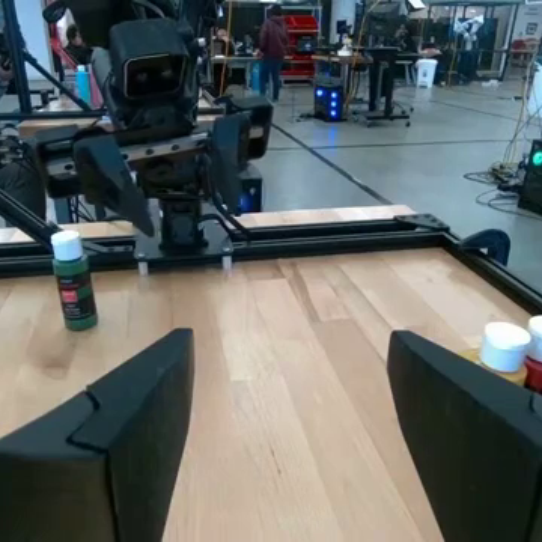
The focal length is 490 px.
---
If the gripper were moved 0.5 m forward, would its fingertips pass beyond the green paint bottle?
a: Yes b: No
a
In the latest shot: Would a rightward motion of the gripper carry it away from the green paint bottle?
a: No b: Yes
b
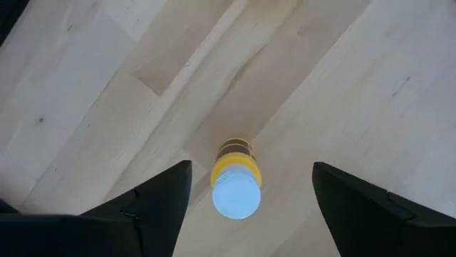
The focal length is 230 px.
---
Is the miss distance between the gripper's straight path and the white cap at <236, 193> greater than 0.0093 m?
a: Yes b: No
a
